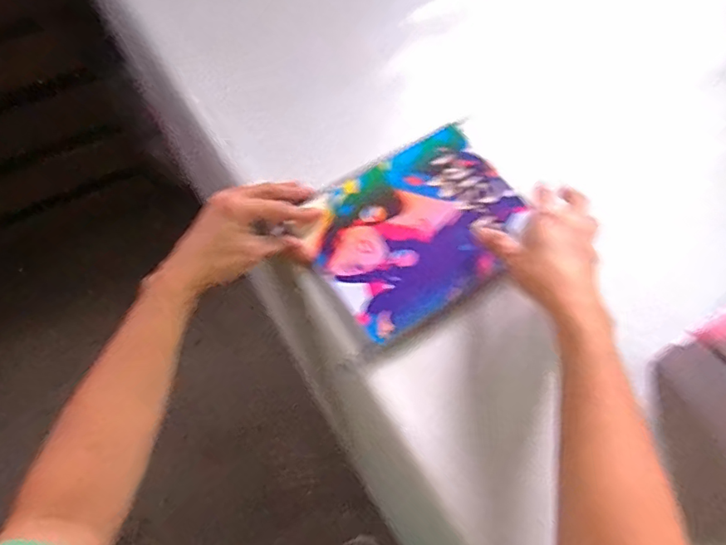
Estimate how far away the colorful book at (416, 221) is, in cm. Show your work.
Endpoints: (324, 284), (500, 174)
Actual size: about 18.6 cm
Size in pixels = sqrt((500 - 324)^2 + (284 - 174)^2) = 208 px
Focal length: about 540 px
Distance from the camera = focal length * actual size / size in pixels = 540 * 18.6 / 208 = 48.3 cm
